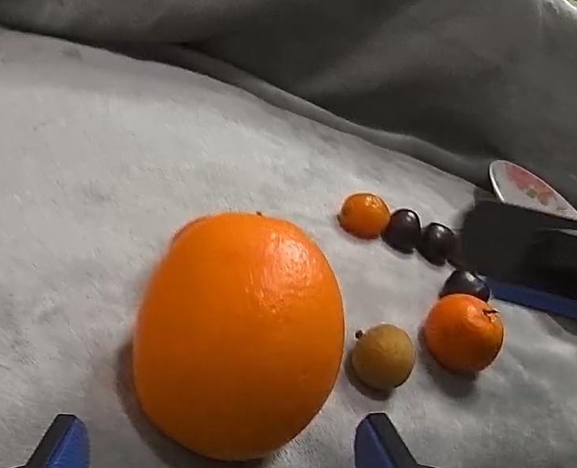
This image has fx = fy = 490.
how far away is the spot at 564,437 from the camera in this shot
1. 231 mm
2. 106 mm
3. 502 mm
1.
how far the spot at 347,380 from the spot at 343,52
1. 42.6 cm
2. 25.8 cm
2.
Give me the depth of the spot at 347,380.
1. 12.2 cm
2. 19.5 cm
2.
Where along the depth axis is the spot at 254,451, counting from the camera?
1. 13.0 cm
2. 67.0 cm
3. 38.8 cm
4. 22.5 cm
1.
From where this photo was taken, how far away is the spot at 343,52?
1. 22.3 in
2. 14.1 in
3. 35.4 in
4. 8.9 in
2.
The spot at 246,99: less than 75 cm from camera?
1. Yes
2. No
1.
